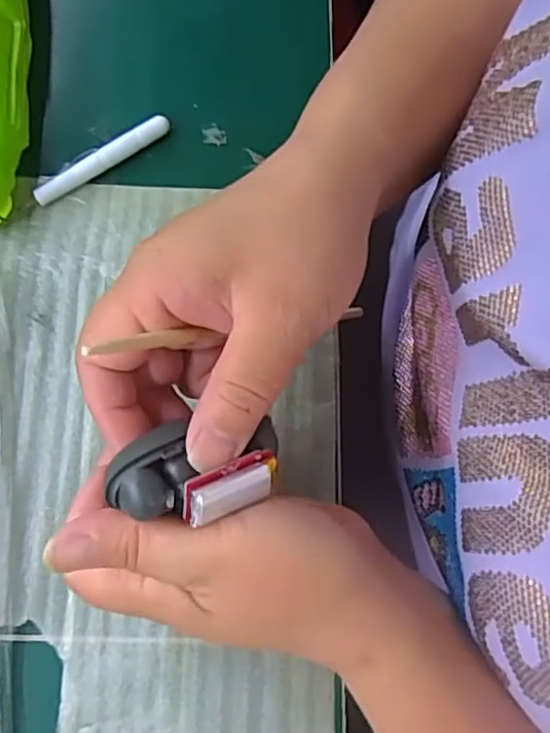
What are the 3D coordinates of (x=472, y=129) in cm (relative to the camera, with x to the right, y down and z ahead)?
(7.3, -8.9, 24.7)

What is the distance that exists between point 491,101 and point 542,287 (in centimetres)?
7.5

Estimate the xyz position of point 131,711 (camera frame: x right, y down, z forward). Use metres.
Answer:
(-0.065, 0.154, 0.295)

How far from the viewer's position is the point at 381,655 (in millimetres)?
229

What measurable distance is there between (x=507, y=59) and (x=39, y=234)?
0.237m

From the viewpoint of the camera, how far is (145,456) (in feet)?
0.725

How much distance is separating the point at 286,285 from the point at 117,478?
8.5 cm

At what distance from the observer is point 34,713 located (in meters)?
0.294

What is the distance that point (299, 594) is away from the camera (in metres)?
0.222

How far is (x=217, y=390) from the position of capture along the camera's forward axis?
0.715ft

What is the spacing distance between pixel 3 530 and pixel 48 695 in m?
0.077

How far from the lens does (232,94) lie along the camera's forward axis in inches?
28.38

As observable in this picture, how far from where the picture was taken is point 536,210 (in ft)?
0.725

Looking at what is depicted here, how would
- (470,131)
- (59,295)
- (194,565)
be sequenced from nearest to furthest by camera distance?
(194,565) < (470,131) < (59,295)

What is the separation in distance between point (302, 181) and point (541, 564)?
14.5 centimetres

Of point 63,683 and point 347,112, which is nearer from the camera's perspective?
point 347,112

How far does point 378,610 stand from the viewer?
23.0 cm

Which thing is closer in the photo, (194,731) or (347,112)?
(347,112)

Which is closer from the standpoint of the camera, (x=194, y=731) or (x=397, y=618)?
(x=397, y=618)

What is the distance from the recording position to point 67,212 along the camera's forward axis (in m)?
0.348

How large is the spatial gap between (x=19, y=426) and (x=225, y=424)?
153 millimetres

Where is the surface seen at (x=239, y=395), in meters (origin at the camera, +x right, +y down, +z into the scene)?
(-0.012, 0.009, 0.217)

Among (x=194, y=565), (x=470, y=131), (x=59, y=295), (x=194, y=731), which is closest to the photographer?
(x=194, y=565)
